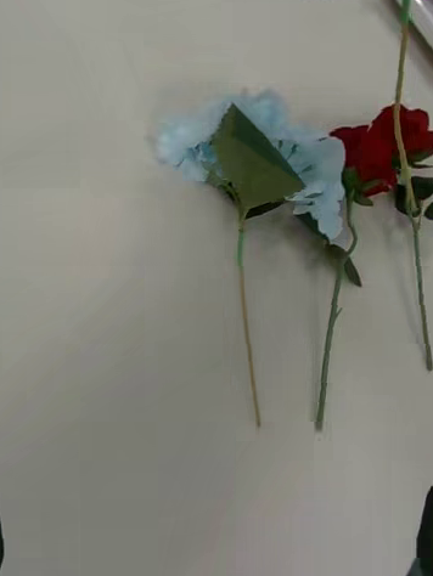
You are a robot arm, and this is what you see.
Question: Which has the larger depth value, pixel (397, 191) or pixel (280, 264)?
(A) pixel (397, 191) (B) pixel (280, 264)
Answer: A

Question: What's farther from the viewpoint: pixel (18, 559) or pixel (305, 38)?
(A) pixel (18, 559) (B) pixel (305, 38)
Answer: B

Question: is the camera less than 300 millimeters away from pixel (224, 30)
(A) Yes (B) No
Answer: B

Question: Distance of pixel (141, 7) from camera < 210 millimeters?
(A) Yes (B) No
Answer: B

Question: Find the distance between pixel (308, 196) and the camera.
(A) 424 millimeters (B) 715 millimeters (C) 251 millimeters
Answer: A

